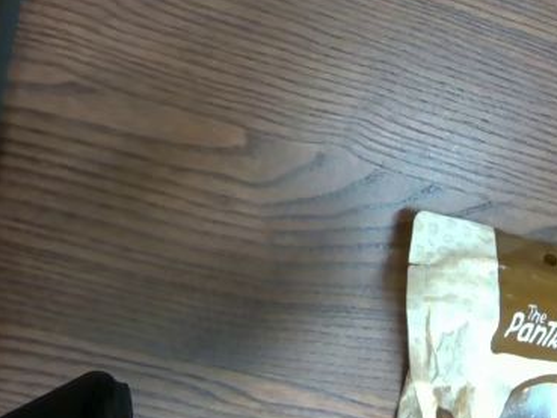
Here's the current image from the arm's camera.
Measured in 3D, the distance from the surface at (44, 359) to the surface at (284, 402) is 121 millimeters.
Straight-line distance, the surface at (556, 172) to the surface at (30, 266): 273 millimeters.
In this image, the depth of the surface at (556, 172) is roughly 248 millimeters.
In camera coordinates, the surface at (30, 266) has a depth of 258 millimeters.
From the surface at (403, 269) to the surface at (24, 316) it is 190 millimeters.
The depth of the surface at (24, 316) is 259 millimeters.
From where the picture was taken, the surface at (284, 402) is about 260 millimeters away.
